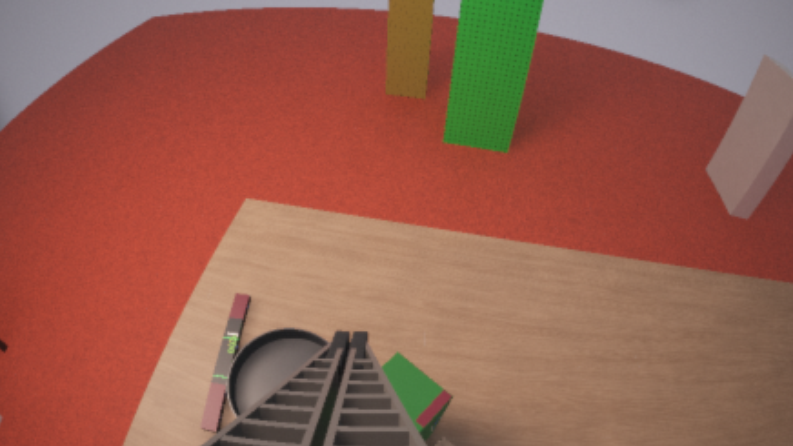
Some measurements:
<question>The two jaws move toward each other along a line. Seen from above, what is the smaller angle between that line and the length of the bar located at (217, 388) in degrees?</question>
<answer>87</answer>
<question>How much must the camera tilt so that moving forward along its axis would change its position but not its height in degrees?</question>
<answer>47</answer>
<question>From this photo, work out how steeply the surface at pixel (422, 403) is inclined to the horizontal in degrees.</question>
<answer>0</answer>
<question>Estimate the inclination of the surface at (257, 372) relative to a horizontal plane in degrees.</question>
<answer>0</answer>
